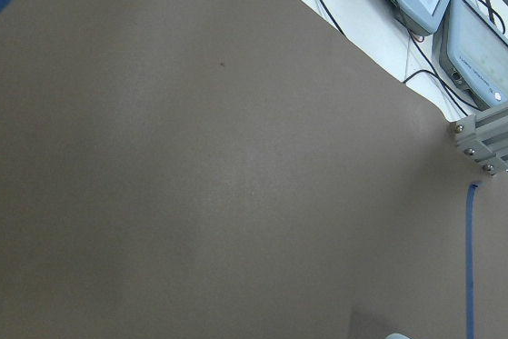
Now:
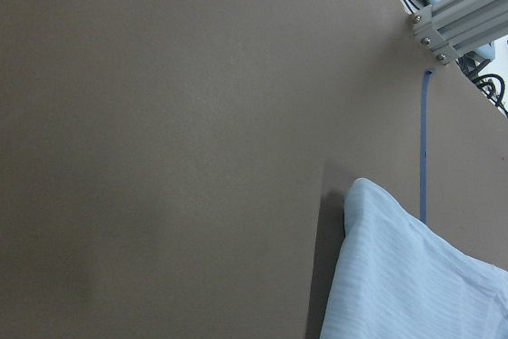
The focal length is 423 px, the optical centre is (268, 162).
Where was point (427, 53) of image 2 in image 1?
[472, 163]
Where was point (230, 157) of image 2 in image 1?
[239, 320]
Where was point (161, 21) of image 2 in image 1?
[172, 169]
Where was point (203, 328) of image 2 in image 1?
out of view
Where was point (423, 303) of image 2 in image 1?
out of view
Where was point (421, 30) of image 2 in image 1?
[464, 141]
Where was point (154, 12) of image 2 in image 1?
[166, 160]
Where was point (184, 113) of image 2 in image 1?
[188, 272]
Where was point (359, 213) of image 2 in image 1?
out of view
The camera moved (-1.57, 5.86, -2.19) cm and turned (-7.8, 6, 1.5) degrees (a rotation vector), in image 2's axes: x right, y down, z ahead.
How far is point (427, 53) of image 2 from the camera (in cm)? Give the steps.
Match in image 1: (472, 163)
Lens distortion: small
Corrected for the turn = (472, 163) rotated by (7.8, -6, -1.5) degrees = (421, 102)
Parallax in y = 102 − 53 = 49 px
Pixels from centre = 102 − 162 = -60 px
Depth = (focal length × move down − pixels from centre × move ahead) ÷ parallax = (423 × 5.86 − (-60) × (-2.19)) ÷ 49 = (2478.78 − 131.4) ÷ 49 = 2347.38 ÷ 49 = 47.9 cm
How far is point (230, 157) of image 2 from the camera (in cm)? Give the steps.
Match in image 1: (239, 320)
Lens distortion: small
Corrected for the turn = (239, 320) rotated by (7.8, -6, -1.5) degrees = (199, 260)
Parallax in y = 260 − 157 = 103 px
Pixels from centre = 260 − 162 = 98 px
Depth = (focal length × move down − pixels from centre × move ahead) ÷ parallax = (423 × 5.86 − 98 × (-2.19)) ÷ 103 = (2478.78 − (-214.62)) ÷ 103 = 2693.4 ÷ 103 = 26.1 cm
